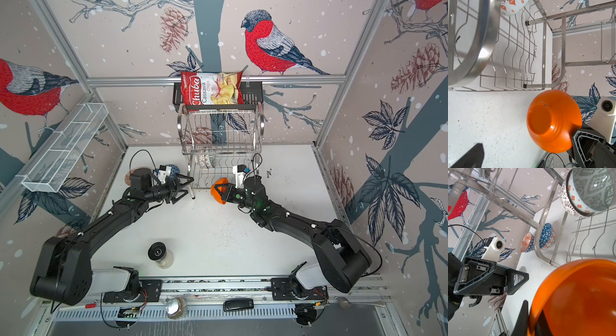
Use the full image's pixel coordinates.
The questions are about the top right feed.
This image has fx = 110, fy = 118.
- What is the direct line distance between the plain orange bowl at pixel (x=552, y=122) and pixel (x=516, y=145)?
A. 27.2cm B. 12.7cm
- A
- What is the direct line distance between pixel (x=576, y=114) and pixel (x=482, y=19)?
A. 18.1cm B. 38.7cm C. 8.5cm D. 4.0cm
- A
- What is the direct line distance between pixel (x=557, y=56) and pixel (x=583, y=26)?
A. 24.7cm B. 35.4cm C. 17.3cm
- A
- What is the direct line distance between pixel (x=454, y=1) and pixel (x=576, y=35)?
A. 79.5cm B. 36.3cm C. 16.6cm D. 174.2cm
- A
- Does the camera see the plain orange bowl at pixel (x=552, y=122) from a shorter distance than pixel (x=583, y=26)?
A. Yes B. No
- A
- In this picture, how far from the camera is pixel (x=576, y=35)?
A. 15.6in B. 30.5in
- B
